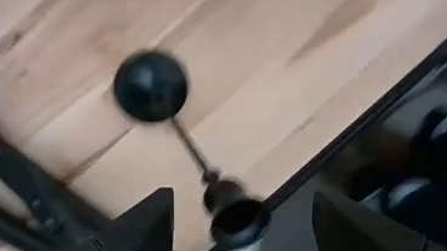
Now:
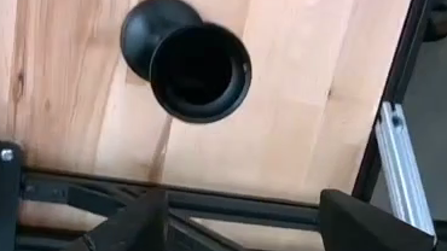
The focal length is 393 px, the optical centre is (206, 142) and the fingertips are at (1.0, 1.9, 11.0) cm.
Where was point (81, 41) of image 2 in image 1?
[91, 45]
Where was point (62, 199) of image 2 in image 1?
out of view
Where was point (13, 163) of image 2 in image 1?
out of view
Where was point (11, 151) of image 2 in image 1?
out of view
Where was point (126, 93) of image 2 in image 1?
[96, 104]
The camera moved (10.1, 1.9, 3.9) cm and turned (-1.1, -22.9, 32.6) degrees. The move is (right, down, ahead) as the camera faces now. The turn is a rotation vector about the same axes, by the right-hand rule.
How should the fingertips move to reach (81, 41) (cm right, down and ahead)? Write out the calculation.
In image 1: (91, 45)
Lens distortion: small
Corrected for the turn = (91, 45) rotated by (1.1, 22.9, -32.6) degrees = (209, 74)
Parallax in x = 209 − 81 = 128 px
Pixels from centre = 209 − 206 = 3 px
Depth = (focal length × move right − pixels from centre × move ahead) ÷ parallax = (393 × 10.1 − 3 × 3.9) ÷ 128 = (3969.3 − 11.7) ÷ 128 = 3957.6 ÷ 128 = 30.9 cm
Right of the camera = (x − centre x) × depth ÷ focal length = (81 − 206) × 30.9 ÷ 393 = -9.8 cm
Down from the camera = (y − centre y) × depth ÷ focal length = (41 − 142) × 30.9 ÷ 393 = -7.9 cm
Offset = (right, down, depth) − fingertips = (-9.8, -7.9, 30.9) − (1.0, 1.9, 11.0) = (-10.8, -9.8, 19.9) cm
Would the fingertips close on that exact spot? no
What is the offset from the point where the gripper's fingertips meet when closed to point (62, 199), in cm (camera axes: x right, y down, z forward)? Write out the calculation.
In image 1: out of view, so can't triangulate
Depth by eye ≈ 31.8 cm
Right of the camera = (x − centre x) × depth ÷ focal length = (62 − 206) × 31.8 ÷ 393 = -11.7 cm
Down from the camera = (y − centre y) × depth ÷ focal length = (199 − 142) × 31.8 ÷ 393 = 4.6 cm
Offset = (right, down, depth) − fingertips = (-11.7, 4.6, 31.8) − (1.0, 1.9, 11.0) = (-12.7, 2.7, 20.8) cm
Would the fingertips close on that exact spot? no
